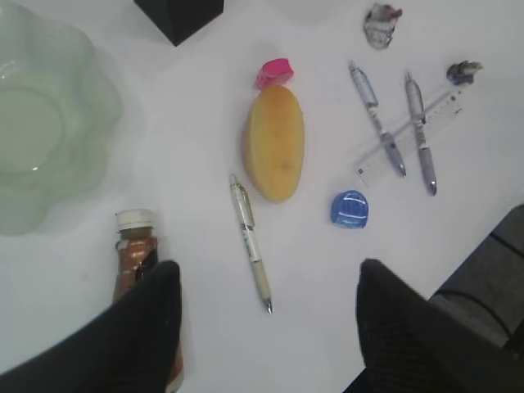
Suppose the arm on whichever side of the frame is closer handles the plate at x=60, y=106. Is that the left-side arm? yes
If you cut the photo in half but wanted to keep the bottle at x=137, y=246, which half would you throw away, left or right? right
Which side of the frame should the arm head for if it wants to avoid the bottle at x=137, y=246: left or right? right
